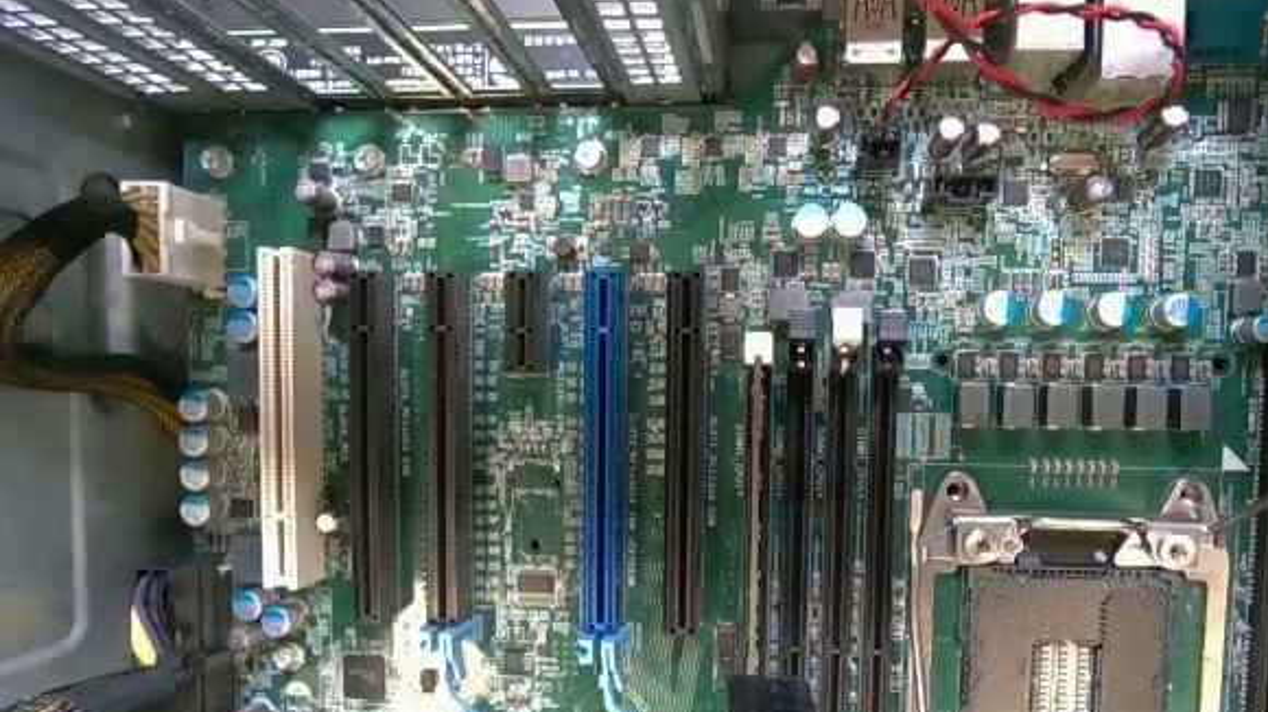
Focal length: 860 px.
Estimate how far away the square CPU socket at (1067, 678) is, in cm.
21.2
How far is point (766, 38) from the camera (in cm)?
20.8
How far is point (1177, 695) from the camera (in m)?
0.211
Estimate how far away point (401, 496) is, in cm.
22.3
